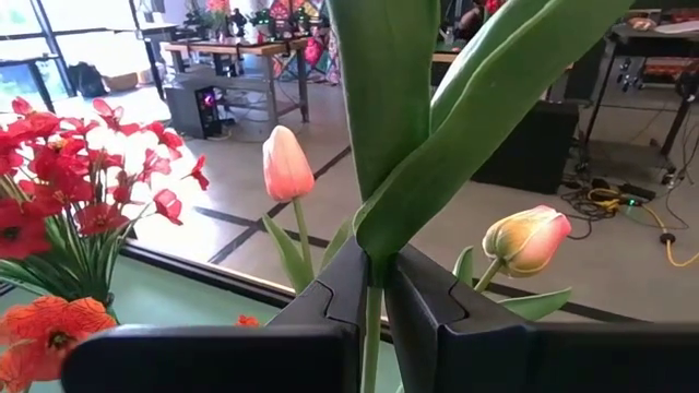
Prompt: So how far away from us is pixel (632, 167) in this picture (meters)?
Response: 2.653 m

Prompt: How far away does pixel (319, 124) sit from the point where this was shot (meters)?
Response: 3.791 m

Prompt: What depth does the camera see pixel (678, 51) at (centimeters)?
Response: 223.5 cm

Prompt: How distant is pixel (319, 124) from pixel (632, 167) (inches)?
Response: 108.9 in

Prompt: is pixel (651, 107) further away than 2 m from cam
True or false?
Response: true

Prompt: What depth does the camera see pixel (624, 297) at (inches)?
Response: 64.3 in

